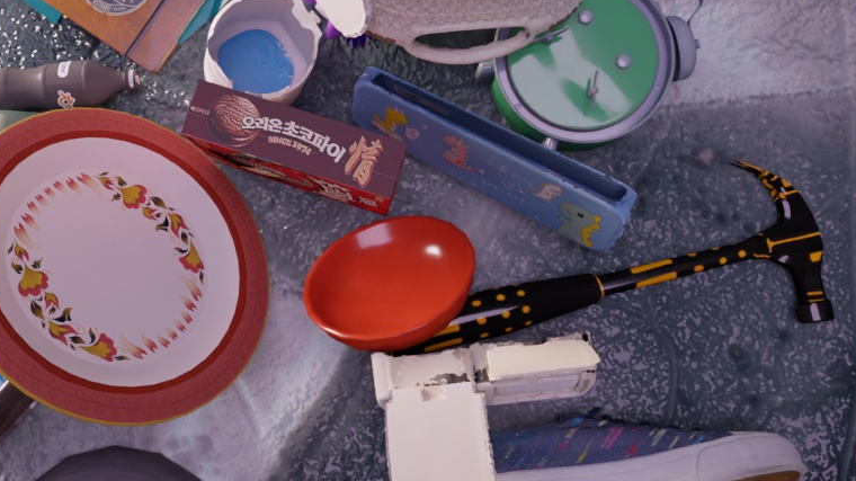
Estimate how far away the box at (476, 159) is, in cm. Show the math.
Edges: (354, 89), (627, 225)
Actual span parallel to the image plane ≈ 21.2 cm
Apparent span = √((627 − 354)² + (225 − 89)²) = 305 px
Focal length ≈ 1030 px
Distance = focal length × actual span ÷ apparent span = 1030 × 21.2 ÷ 305 = 71.6 cm
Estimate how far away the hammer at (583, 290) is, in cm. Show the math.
Edges: (386, 353), (831, 319)
Actual span parallel to the image plane ≈ 31.6 cm
Apparent span = √((831 − 386)² + (353 − 319)²) = 446 px
Distance = focal length × actual span ÷ apparent span = 1030 × 31.6 ÷ 446 = 73.0 cm
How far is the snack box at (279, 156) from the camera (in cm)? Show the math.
Edges: (187, 113), (399, 178)
Actual span parallel to the image plane ≈ 14.9 cm
Apparent span = √((399 − 187)² + (178 − 113)²) = 222 px
Distance = focal length × actual span ÷ apparent span = 1030 × 14.9 ÷ 222 = 69.1 cm
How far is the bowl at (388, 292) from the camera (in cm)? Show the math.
Edges: (303, 284), (471, 283)
Actual span parallel to the image plane ≈ 11.6 cm
Apparent span = √((471 − 303)² + (284 − 283)²) = 168 px
Distance = focal length × actual span ÷ apparent span = 1030 × 11.6 ÷ 168 = 71.1 cm
